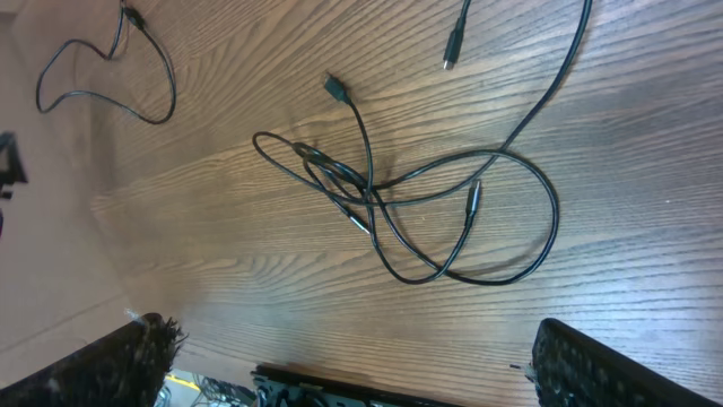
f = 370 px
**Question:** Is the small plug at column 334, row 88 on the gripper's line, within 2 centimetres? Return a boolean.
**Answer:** False

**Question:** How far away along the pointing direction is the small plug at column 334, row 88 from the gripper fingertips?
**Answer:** 31.4 centimetres.

